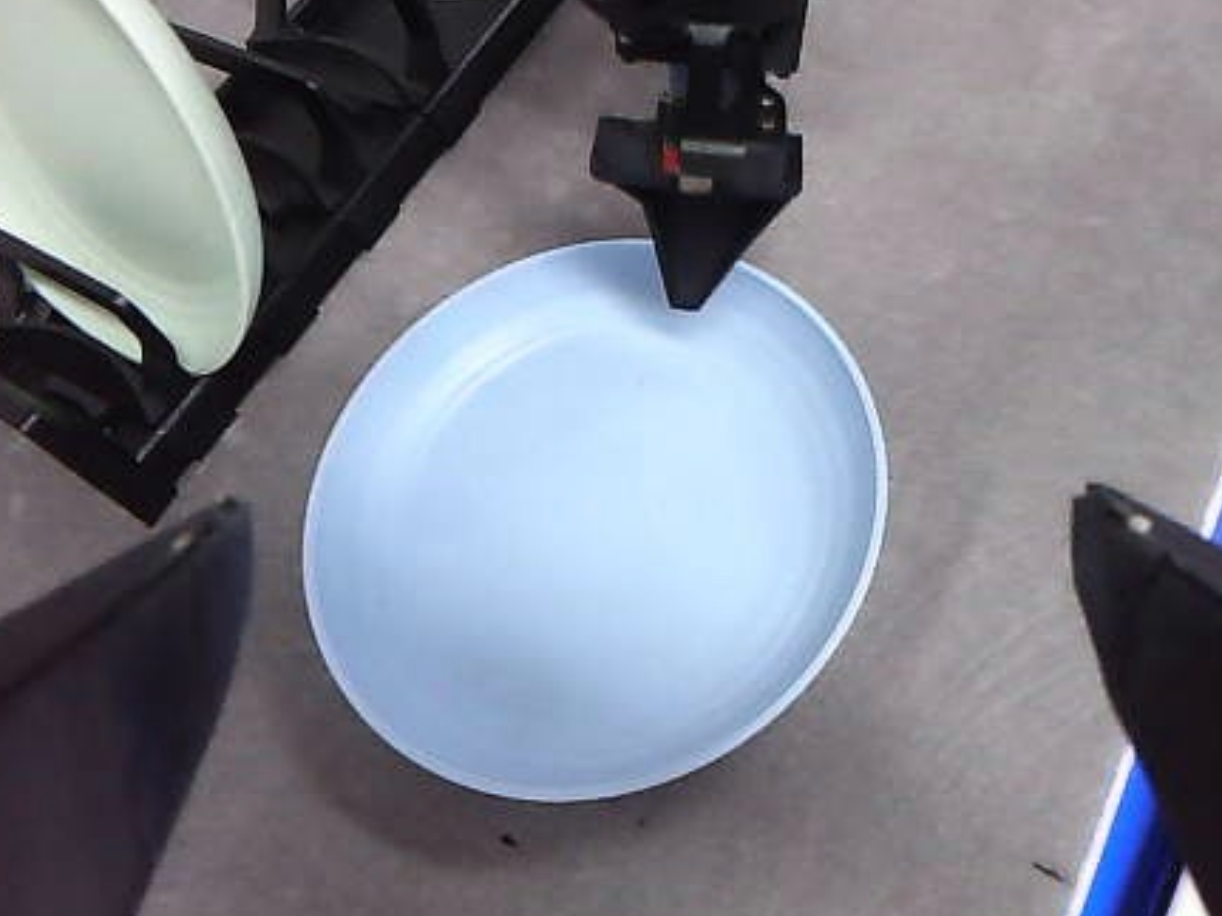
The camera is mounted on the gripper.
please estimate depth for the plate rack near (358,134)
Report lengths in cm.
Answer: Approximately 55.4 centimeters
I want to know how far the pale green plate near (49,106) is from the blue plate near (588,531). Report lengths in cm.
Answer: Approximately 26.1 centimeters
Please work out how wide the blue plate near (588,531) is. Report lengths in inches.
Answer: Approximately 7.8 inches
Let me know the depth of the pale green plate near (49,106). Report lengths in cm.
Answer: Approximately 49.0 centimeters
